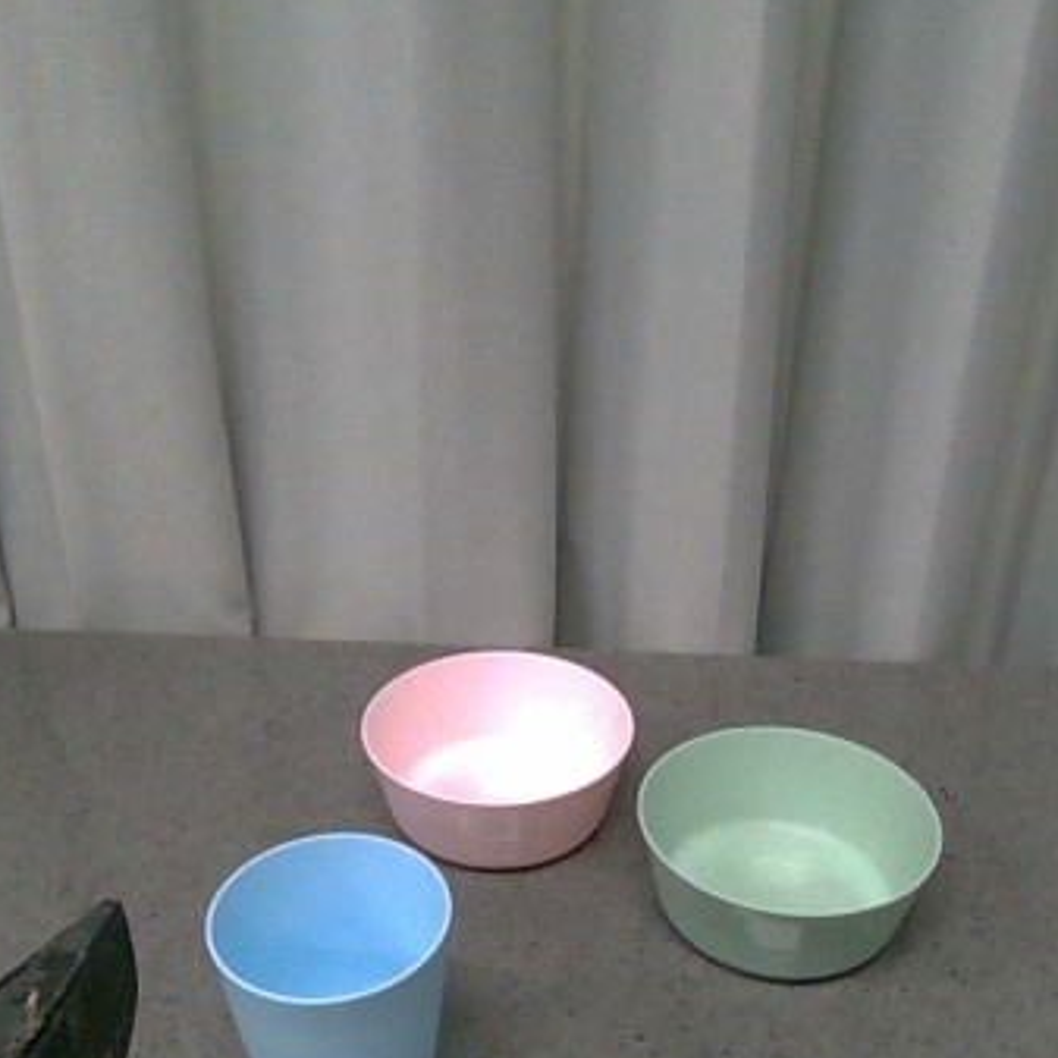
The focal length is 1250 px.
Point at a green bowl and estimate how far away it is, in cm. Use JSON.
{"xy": [792, 842], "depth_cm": 54.5}
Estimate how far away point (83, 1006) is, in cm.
8.8
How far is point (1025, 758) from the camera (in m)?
0.61
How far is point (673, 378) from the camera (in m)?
0.63
